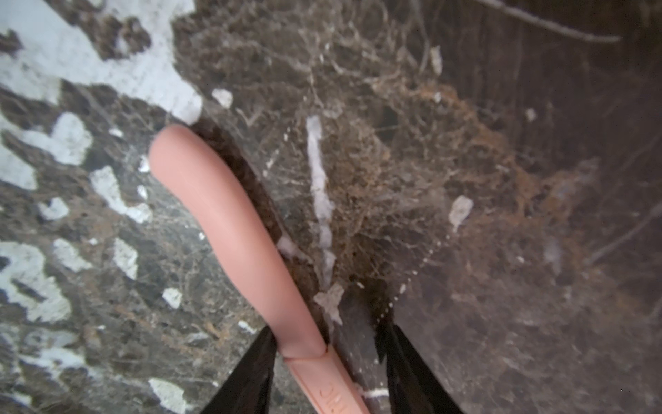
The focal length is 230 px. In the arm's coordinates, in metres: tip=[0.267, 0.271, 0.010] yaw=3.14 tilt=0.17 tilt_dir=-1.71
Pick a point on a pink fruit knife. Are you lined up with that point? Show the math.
Pink fruit knife: pixel (229, 229)
Where the gripper would land: (329, 340)
Error right in the picture ≈ -0.031 m
Error up in the picture ≈ 0.050 m
Picture right, in the arm's axes = (cos(yaw), sin(yaw)) = (cos(3.14), sin(3.14)) = (-1.000, 0.002)
Picture up, in the arm's axes = (-sin(yaw), cos(yaw)) = (-0.002, -1.000)
Move = error right · picture right + error up · picture up = -0.031 · (-1.000, 0.002) + 0.050 · (-0.002, -1.000) = (0.031, -0.050) m
Goal = tip + move = (0.267, 0.271) + (0.031, -0.050) = (0.298, 0.221) m
Distance to move = √(0.031² + (-0.050)²) = 0.059 m
Lined up (within 0.02 m)? 0.059 ≥ 0.02, so no
